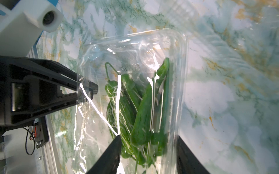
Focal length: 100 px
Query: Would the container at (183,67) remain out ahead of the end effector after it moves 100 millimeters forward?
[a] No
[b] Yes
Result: [a]
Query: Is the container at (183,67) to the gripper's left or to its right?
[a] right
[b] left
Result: [a]
